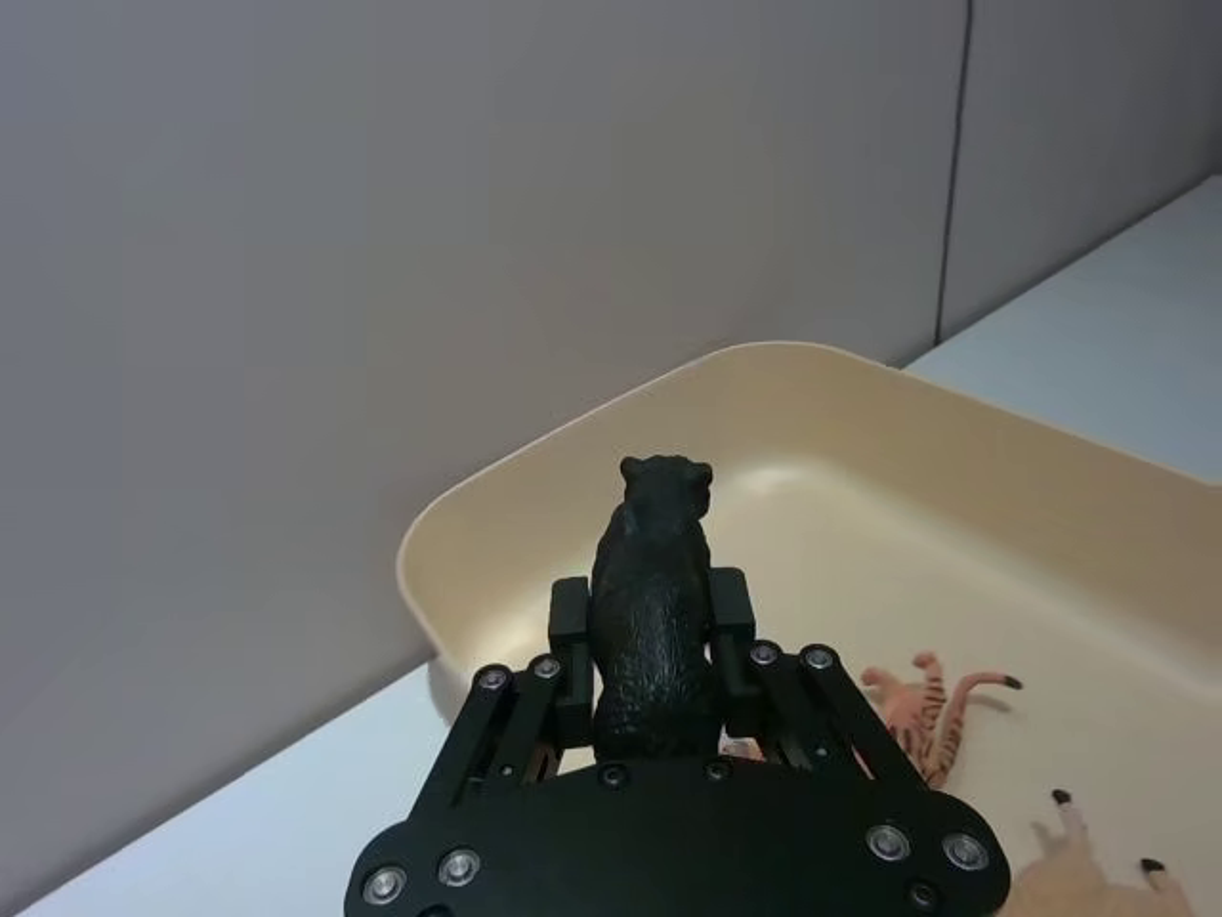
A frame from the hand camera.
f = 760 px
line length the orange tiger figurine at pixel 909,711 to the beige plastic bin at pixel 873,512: 0.134 m
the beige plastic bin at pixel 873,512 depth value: 0.387 m
